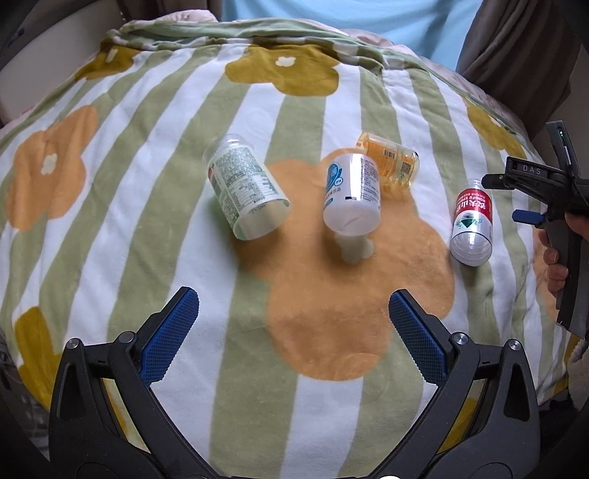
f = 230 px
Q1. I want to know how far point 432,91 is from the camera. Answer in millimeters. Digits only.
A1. 387

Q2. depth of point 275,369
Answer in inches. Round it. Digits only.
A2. 7

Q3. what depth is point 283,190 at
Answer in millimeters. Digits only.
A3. 269

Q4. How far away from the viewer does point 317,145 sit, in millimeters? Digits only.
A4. 309

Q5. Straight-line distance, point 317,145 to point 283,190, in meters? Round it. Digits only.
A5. 0.09

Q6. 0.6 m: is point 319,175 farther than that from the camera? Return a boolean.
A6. false

